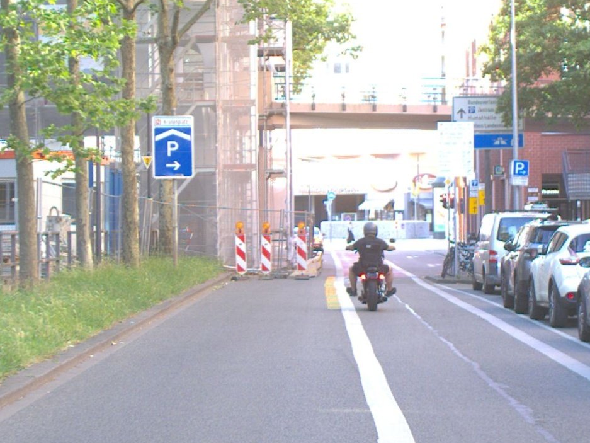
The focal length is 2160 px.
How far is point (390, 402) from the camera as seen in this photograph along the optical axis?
18.4 m

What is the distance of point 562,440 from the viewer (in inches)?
611

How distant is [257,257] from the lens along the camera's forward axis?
5960cm

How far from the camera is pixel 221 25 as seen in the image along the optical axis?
72.2 m

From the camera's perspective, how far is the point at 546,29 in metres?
59.4

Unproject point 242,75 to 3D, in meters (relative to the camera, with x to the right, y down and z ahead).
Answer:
(-1.76, -4.86, 72.22)

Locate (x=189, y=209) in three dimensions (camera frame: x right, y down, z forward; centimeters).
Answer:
(-302, -35, 6209)

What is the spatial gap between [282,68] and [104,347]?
51630mm

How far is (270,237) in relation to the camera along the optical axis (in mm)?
67135

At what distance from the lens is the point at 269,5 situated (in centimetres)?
6673

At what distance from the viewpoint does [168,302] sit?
35.5 metres

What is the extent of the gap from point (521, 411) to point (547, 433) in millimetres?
1694

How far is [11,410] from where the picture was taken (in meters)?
16.9

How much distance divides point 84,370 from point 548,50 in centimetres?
4030

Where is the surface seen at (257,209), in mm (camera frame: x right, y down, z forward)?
(-1159, -362, 66290)
